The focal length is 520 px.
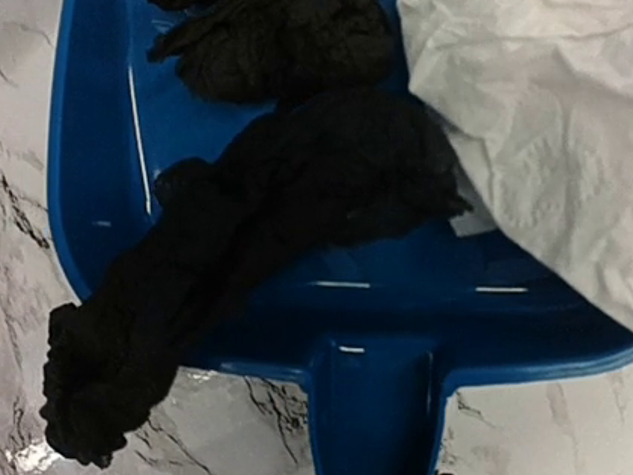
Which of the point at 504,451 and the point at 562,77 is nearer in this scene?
the point at 562,77

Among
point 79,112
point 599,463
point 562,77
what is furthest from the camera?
point 599,463

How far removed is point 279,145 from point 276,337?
0.030 m

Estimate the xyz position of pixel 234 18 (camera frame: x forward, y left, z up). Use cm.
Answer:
(8.1, 1.4, 3.6)

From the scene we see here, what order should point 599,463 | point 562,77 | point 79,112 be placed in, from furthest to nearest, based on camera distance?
point 599,463
point 79,112
point 562,77

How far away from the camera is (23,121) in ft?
0.493

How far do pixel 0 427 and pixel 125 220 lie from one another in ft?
0.377

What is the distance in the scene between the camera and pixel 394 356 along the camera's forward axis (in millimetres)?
78

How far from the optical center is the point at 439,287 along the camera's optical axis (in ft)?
0.296

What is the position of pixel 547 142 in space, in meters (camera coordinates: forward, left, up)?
(0.061, -0.029, 0.012)

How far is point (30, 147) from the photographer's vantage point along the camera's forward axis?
0.150m

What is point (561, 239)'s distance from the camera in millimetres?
60

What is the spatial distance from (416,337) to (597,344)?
28 mm

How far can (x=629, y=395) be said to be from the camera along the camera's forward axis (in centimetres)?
13.9

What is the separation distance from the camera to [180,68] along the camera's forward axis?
3.33 inches

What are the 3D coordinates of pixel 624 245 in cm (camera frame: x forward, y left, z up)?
(5.4, -3.7, -0.1)

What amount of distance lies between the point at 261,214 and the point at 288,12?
0.033m

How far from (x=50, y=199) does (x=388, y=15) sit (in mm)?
66

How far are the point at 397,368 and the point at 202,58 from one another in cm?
6.0

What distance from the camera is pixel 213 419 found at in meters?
0.146

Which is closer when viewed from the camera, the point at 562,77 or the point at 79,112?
the point at 562,77

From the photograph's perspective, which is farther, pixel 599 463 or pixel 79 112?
pixel 599 463

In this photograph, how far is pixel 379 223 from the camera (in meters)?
0.076
